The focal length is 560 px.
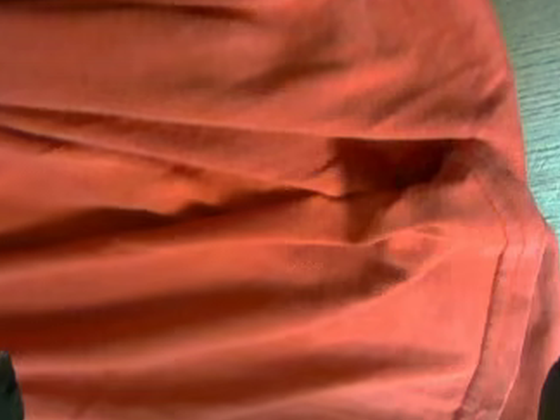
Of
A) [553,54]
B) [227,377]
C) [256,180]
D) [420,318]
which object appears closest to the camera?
[553,54]

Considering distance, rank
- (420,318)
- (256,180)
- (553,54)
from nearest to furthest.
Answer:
(553,54) < (256,180) < (420,318)

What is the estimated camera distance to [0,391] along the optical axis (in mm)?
91

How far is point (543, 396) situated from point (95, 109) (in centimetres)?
16.6

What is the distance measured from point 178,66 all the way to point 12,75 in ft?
0.196

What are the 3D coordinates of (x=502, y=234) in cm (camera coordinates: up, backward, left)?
(-0.9, -20.8, -8.2)

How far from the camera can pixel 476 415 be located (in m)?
0.255

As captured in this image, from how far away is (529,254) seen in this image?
213mm

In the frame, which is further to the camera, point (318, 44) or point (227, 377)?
point (227, 377)

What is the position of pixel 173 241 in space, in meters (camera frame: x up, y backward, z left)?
(-0.012, -0.227, 0.043)

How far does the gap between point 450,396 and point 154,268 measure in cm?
14.2

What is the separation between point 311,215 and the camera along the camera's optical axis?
0.717ft

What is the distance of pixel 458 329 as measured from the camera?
23.6 centimetres

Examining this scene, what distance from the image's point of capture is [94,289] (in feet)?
0.808

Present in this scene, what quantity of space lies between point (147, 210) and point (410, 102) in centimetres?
11.0

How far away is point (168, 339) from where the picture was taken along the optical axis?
0.251 meters

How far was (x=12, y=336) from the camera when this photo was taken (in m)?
0.259

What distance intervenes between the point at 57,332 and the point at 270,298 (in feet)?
0.329

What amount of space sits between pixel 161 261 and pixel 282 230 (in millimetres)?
54

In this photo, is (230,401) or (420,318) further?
(230,401)

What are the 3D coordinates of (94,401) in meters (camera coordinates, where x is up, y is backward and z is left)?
(-0.091, -0.272, 0.088)

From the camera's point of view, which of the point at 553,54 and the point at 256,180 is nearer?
the point at 553,54

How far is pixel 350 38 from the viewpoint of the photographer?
7.31 inches
